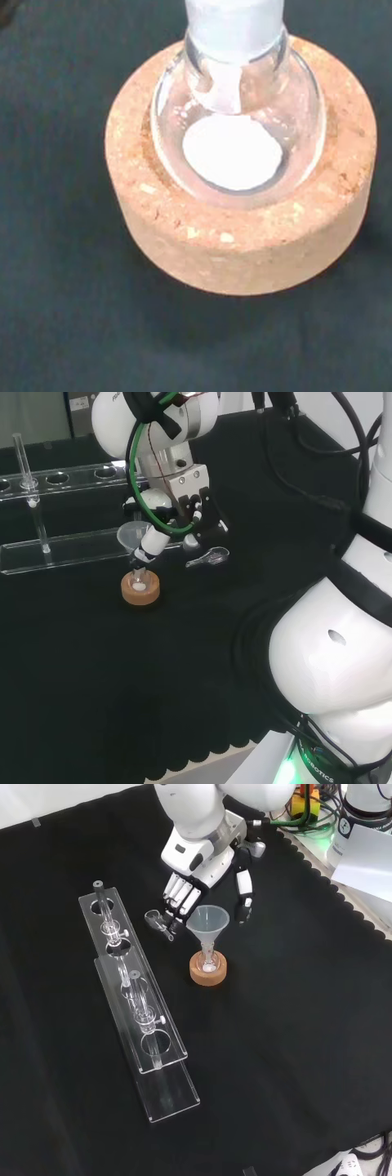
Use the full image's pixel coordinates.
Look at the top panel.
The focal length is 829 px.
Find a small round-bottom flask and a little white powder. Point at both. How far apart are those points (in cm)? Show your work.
Small round-bottom flask: at (238, 113), depth ≈ 22.1 cm
Little white powder: at (233, 151), depth ≈ 22.9 cm
Offset in the image plane ≈ 0.9 cm
Depth offset = 22.9 - 22.1 = 0.8 cm
Straight-line distance = sqrt(offset in the image plane^2 + depth offset^2) = sqrt(0.9^2 + 0.8^2) = 1.2 cm
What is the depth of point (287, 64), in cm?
21.7
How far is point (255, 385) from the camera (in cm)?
23.7
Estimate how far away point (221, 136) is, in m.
0.227
